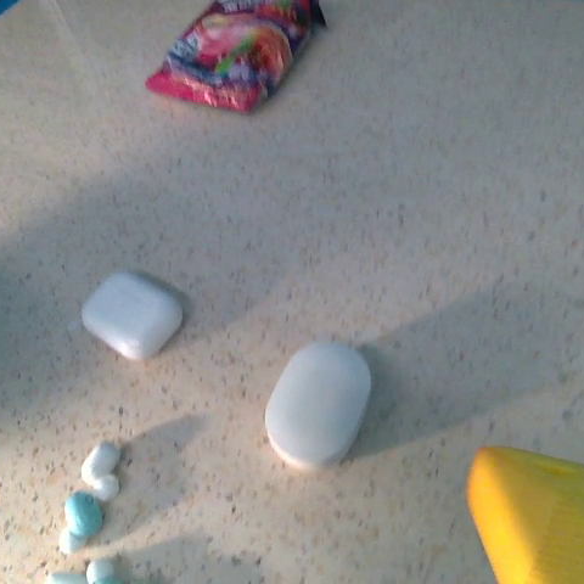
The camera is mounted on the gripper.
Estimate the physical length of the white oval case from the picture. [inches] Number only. 2.4
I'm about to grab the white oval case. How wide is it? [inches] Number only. 1.6
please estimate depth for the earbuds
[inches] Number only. 8.7
